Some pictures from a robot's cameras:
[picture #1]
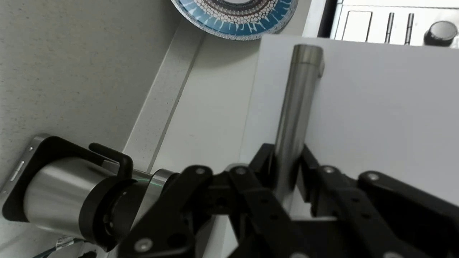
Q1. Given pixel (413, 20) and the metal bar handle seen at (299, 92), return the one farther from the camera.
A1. pixel (413, 20)

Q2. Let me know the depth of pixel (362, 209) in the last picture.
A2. 91 mm

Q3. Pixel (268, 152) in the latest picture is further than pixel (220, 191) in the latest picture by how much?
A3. 40 mm

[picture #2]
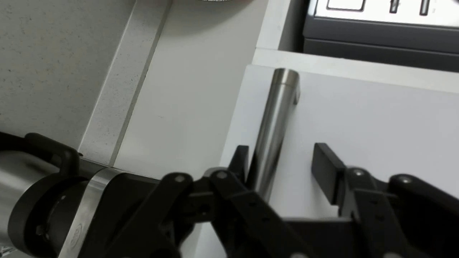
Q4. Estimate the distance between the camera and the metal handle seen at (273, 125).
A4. 172 mm

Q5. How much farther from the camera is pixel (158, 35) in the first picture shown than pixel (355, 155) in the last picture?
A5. 692 mm

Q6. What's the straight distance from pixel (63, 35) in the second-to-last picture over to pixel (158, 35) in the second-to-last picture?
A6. 342 mm

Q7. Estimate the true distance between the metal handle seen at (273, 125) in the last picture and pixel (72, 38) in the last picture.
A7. 652 mm

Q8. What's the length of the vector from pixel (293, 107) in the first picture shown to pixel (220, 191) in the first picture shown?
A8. 75 mm

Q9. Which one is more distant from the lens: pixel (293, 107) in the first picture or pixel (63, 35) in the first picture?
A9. pixel (63, 35) in the first picture

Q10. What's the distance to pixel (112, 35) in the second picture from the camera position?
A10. 751 mm

